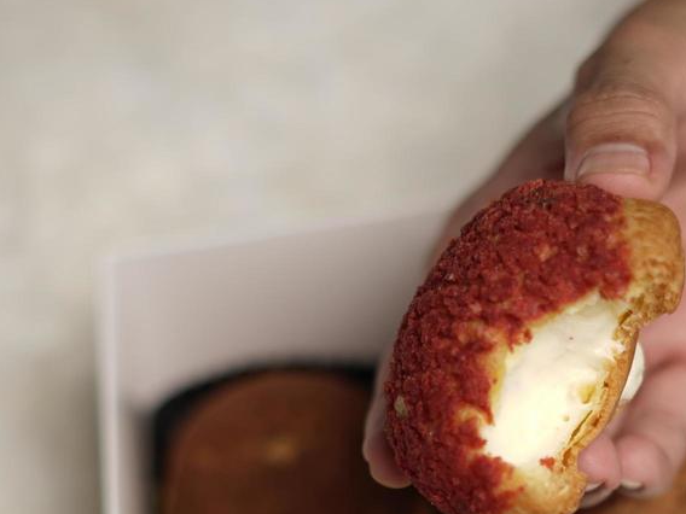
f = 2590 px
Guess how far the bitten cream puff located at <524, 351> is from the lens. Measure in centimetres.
I'd estimate 49.7 centimetres.
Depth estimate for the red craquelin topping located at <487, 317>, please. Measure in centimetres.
49.5 centimetres.
